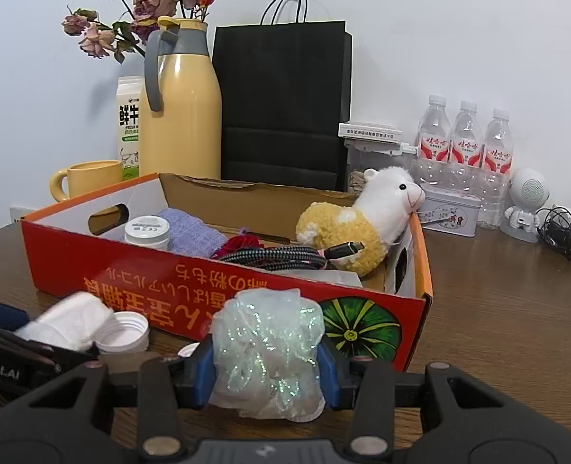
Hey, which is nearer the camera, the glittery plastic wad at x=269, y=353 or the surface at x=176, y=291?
the glittery plastic wad at x=269, y=353
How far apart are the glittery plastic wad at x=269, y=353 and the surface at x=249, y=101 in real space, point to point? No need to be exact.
22 inches
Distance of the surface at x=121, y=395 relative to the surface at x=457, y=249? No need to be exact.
19 inches
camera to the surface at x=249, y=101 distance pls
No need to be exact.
24 inches
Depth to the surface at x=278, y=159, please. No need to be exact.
24 inches
